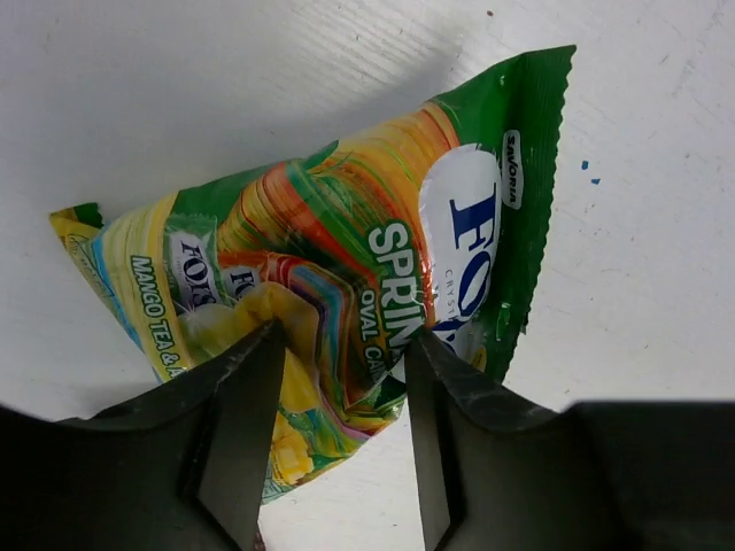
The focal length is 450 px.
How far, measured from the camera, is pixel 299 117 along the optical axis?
0.473 ft

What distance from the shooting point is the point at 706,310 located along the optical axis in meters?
0.231

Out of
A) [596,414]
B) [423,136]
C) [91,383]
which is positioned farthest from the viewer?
[91,383]

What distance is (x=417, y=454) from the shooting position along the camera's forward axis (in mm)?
112

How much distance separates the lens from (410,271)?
0.394ft

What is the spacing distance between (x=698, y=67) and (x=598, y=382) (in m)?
0.154

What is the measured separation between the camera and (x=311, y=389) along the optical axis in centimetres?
13.7

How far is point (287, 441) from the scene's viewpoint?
14.8 cm

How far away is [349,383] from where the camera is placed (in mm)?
135

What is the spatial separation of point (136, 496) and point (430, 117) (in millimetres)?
104

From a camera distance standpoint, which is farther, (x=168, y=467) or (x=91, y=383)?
(x=91, y=383)

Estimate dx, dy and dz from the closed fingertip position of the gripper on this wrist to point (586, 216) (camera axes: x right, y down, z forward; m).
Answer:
(0.100, -0.043, 0.037)

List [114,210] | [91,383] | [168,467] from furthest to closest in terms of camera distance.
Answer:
1. [91,383]
2. [114,210]
3. [168,467]

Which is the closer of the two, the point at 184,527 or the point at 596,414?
the point at 596,414

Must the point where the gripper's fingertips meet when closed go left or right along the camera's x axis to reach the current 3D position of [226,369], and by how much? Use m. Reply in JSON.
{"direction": "left", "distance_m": 0.024}

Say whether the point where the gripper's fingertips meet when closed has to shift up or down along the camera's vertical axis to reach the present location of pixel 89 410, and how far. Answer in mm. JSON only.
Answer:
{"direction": "down", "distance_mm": 36}

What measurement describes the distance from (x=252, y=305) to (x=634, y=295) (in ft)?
0.604

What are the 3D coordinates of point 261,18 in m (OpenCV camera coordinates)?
(-0.028, -0.075, 0.129)

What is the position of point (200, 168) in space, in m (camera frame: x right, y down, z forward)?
(-0.051, -0.036, 0.145)

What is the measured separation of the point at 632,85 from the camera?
6.40 inches

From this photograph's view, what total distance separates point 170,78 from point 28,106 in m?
0.040

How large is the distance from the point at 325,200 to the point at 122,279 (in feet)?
0.209

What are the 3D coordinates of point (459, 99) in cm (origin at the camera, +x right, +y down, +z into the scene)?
(2.7, -4.8, 11.9)

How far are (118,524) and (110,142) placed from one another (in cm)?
11.7

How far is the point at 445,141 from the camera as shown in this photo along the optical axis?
0.383 feet

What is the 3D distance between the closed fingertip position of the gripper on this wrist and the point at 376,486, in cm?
13.5
